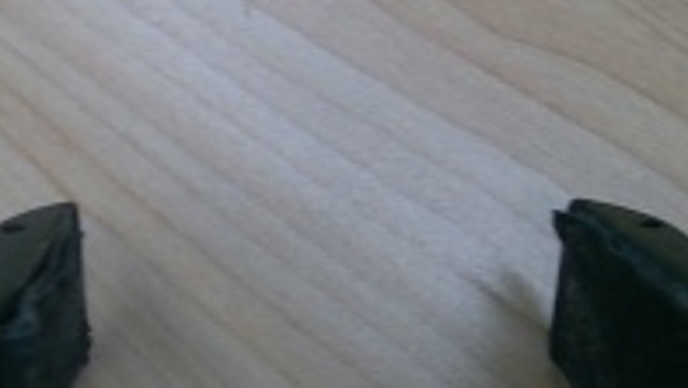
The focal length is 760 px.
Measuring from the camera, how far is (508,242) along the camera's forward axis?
0.389 ft

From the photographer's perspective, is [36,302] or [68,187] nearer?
[36,302]

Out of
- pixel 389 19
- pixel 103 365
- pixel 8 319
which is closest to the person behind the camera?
pixel 8 319

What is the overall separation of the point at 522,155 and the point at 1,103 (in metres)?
0.08

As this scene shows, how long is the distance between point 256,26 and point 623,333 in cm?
7.7

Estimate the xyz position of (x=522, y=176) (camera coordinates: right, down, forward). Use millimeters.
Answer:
(27, -3, 123)

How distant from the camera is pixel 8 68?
12.0 centimetres

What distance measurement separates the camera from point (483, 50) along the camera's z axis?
131 mm

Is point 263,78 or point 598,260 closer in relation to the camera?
point 598,260

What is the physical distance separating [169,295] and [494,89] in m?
0.06

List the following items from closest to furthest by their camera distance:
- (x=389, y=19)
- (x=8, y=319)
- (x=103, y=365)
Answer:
(x=8, y=319) → (x=103, y=365) → (x=389, y=19)

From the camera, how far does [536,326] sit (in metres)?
0.11

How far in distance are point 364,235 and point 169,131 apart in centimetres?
3.5

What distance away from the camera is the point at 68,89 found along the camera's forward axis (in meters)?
0.12

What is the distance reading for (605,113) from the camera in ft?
0.42

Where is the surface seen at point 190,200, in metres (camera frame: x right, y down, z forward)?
(-0.024, 0.001, 0.115)

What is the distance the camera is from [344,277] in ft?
0.37

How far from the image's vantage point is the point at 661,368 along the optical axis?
7.5 centimetres

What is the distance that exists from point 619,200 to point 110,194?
0.260 feet

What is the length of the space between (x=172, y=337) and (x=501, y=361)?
47mm

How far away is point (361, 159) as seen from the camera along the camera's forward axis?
0.12 metres

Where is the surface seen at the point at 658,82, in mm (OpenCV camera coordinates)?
(51, -18, 133)
